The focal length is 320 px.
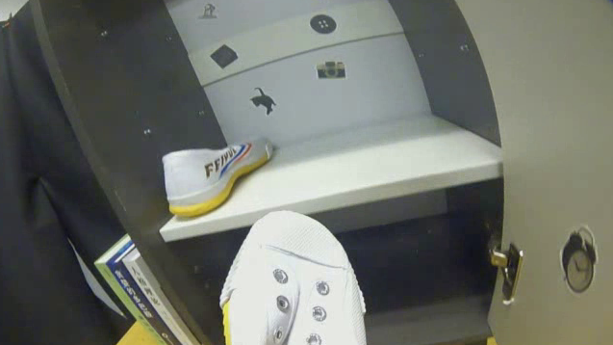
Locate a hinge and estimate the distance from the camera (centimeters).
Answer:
[507, 266], 22.0 centimeters

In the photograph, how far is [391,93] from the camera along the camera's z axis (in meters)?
0.478

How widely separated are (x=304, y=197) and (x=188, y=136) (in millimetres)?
221

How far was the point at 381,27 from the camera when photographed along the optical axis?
44.5cm

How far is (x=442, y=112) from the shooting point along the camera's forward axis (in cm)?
41.2

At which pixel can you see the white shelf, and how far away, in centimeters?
(365, 165), 30.7 centimeters

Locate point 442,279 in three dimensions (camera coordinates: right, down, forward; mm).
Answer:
(173, 140, 344)

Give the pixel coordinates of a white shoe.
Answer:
(298, 305)

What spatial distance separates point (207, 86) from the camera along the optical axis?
1.628 ft

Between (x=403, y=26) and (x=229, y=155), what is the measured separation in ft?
1.155

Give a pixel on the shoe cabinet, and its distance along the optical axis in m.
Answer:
(96, 72), 0.261 m

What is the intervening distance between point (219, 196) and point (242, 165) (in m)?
0.068

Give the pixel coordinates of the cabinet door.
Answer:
[576, 121]

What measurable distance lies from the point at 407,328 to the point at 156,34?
21.79 inches

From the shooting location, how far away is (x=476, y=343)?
0.924 feet

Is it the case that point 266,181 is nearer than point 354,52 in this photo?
Yes

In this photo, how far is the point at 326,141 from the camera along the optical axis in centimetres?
45.3

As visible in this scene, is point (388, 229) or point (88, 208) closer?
point (388, 229)

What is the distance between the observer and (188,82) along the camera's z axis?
0.452 meters

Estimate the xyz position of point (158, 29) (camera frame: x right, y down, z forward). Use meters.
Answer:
(-0.211, -0.272, 0.409)

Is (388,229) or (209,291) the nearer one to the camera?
(209,291)

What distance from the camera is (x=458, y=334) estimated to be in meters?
0.250
